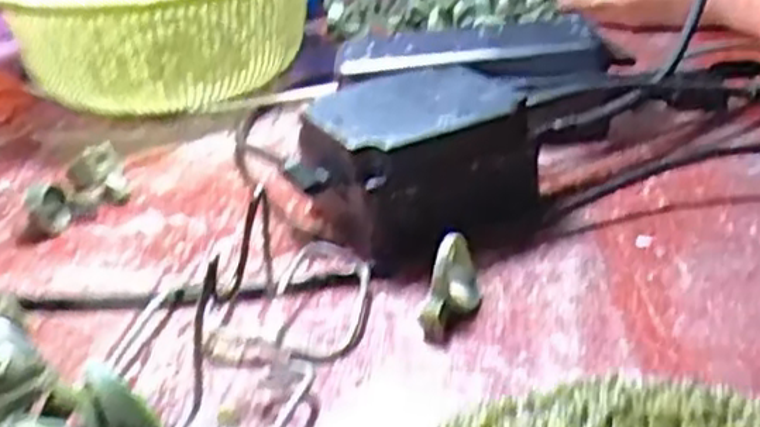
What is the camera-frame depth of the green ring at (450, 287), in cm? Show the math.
Edges: (461, 233), (431, 343)
Real size across the view ≈ 3.9 cm
Apparent size = √((461 - 431)² + (343 - 233)²) = 114 px
Focal length ≈ 900 px
Distance = focal length · real size / apparent size = 900 · 3.9 / 114 = 30.8 cm
